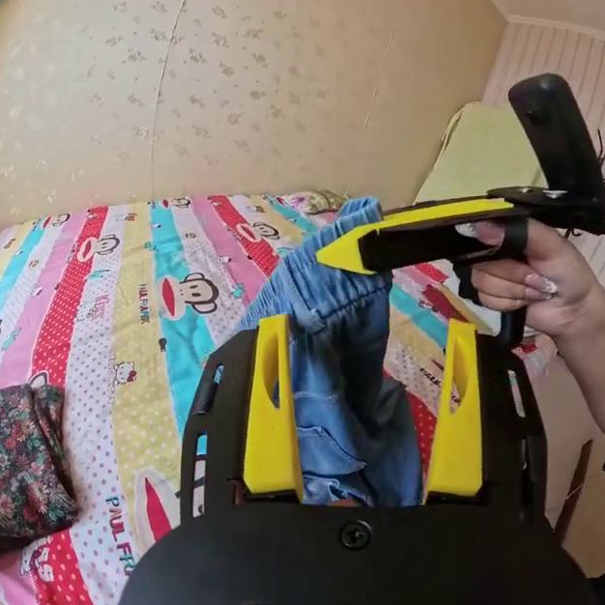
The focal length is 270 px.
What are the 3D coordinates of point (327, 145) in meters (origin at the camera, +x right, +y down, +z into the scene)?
(0.113, -0.998, 1.588)

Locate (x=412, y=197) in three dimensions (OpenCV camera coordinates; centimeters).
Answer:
(90.9, -93.1, 214.1)

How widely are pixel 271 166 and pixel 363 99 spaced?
2.498ft

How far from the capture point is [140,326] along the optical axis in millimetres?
581

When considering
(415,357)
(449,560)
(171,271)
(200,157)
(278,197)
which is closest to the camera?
(449,560)

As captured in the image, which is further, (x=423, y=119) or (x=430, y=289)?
(x=423, y=119)

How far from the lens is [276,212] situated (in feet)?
4.670

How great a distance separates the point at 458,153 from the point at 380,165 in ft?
2.340

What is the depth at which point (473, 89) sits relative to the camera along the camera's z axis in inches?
66.75

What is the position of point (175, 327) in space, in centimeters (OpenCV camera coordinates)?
(-29.5, 5.1, 60.5)

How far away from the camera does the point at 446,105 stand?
172.5 cm

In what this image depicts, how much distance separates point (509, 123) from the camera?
142.4 cm

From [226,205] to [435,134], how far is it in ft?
5.836

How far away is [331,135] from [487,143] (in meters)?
1.238

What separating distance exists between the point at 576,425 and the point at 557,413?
0.669 feet

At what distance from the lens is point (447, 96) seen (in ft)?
5.471

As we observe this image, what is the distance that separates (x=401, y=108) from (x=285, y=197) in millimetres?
1102

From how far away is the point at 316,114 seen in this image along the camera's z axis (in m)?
1.438

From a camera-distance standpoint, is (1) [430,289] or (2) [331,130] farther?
(2) [331,130]

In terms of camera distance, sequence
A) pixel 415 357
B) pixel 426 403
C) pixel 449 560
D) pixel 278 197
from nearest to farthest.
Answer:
pixel 449 560
pixel 426 403
pixel 415 357
pixel 278 197

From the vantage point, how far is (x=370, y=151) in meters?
1.738

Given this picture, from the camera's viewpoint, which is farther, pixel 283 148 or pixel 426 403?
pixel 283 148

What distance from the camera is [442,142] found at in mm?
1936
